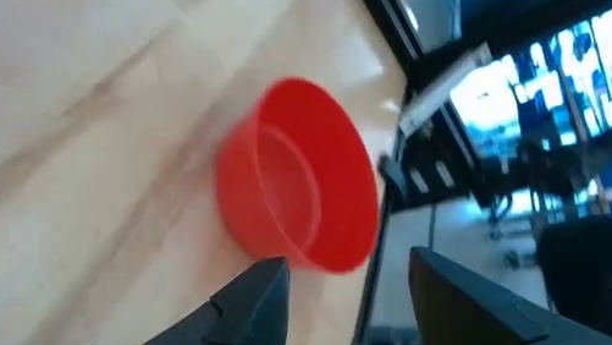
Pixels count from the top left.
pixel 301,223 depth estimate: 26.8 cm
true distance pixel 288,250 to pixel 301,223: 7.5 cm
pixel 378,23 depth: 51.3 cm
closer to camera (pixel 143,152 vs pixel 225,108): pixel 143,152
sensor-to-pixel 171,0 distance: 23.8 cm
